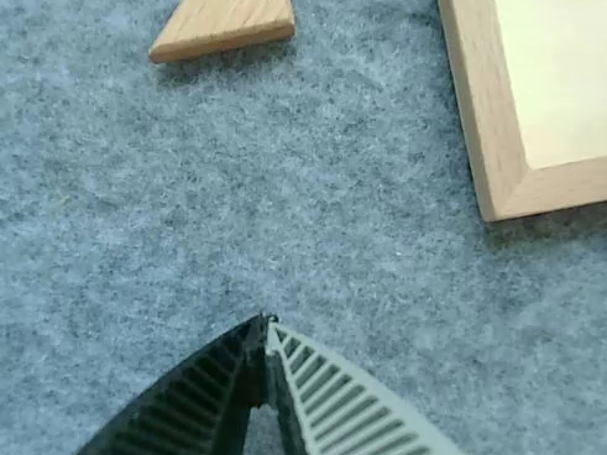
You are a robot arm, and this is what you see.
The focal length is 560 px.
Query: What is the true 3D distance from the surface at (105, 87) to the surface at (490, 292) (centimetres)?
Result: roughly 10.4 cm
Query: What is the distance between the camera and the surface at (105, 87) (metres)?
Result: Close to 0.135 m.
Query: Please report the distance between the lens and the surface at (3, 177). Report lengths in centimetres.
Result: Roughly 13.4 cm.
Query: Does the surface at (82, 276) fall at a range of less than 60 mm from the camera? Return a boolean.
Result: false
